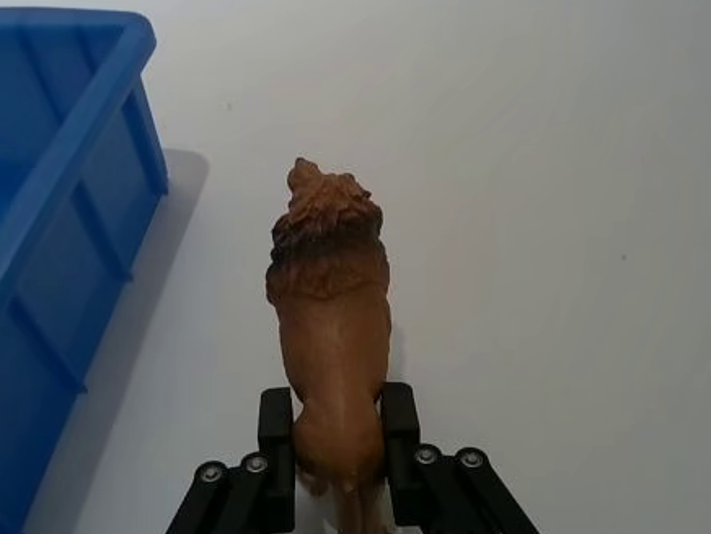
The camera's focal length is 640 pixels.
Q1. the depth at the spot at pixel 97,531? Say it as you would aloud.
A1. Eighteen centimetres

Q2. Distance from camera to the brown lion: does it exceed 20 centimetres? True or false?
A2. False

